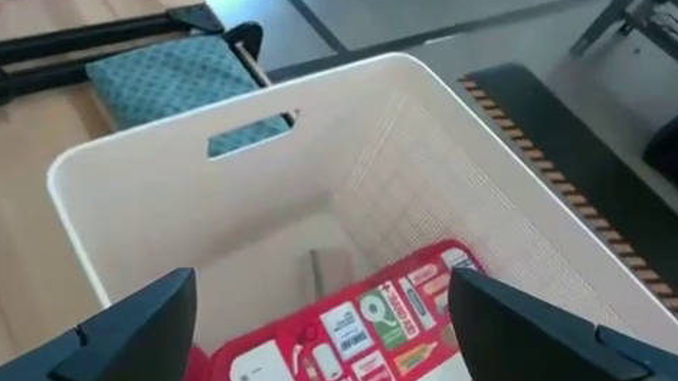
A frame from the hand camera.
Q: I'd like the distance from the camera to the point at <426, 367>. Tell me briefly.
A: About 34.0 centimetres from the camera.
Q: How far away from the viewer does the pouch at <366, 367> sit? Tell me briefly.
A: It's about 32.4 centimetres away.
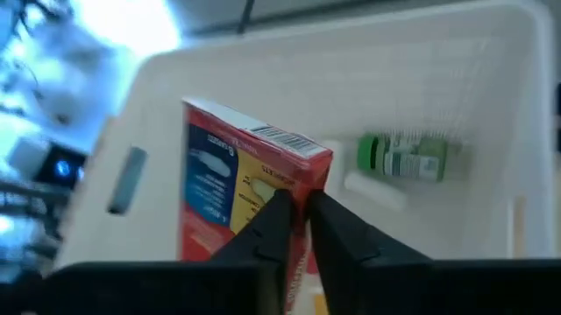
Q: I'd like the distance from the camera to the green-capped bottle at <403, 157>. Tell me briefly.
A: About 32.3 centimetres from the camera.
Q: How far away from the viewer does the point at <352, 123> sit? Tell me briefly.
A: It's about 34.8 centimetres away.
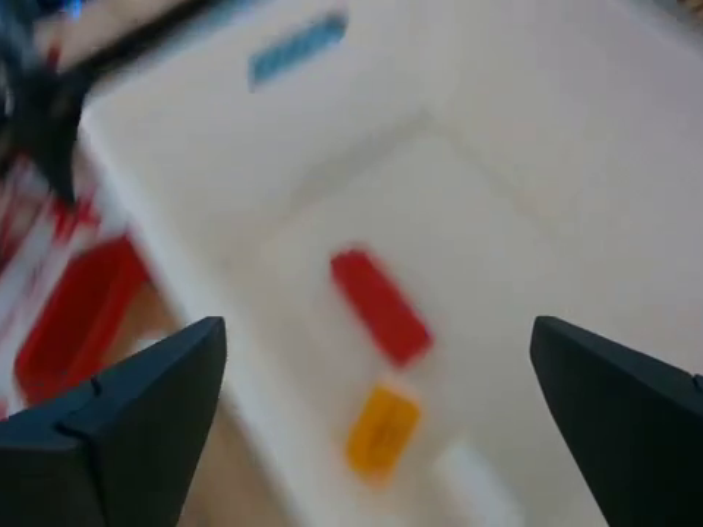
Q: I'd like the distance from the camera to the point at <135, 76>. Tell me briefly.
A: About 26.1 centimetres from the camera.
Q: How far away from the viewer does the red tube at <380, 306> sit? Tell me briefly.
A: It's about 40.5 centimetres away.
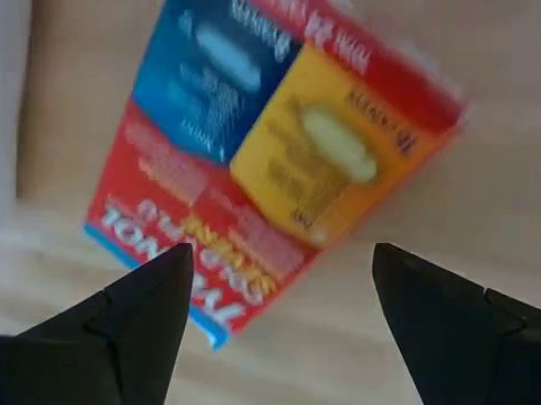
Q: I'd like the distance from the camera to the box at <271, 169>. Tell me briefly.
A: About 10.3 centimetres from the camera.
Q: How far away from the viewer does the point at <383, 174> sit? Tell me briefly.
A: It's about 9.2 centimetres away.
